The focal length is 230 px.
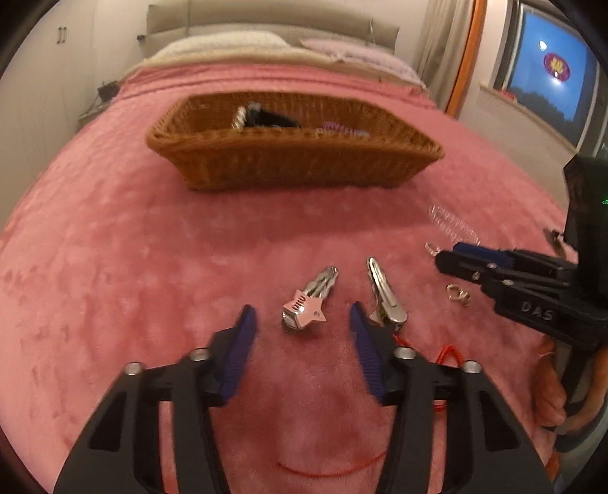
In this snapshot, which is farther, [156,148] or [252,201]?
[252,201]

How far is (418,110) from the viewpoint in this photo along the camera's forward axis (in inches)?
30.95

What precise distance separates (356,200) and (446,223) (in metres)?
0.105

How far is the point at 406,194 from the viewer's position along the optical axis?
0.240 m

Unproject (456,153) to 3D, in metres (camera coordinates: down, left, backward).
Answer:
(-0.230, -0.358, -0.429)

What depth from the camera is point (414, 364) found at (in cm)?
6.5

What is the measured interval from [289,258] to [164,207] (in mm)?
117

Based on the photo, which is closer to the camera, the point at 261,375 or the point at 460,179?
the point at 261,375

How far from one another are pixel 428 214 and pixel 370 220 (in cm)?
7.9

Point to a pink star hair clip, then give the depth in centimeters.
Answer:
[304, 304], 12.4 centimeters

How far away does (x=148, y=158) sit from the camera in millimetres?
223

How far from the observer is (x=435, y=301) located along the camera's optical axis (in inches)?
5.89

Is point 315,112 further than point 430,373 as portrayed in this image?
Yes

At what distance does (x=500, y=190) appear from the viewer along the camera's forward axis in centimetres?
35.2

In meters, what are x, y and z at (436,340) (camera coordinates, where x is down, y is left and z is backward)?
(0.059, -0.087, -0.129)

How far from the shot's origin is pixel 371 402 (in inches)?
3.94

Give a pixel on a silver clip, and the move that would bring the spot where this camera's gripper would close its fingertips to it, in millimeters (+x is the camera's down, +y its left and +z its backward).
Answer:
(384, 295), offset (-7, -52, -13)

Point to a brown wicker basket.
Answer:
(293, 167)

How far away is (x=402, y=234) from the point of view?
19.2cm

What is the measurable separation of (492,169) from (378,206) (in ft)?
1.777

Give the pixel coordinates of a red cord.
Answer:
(448,353)
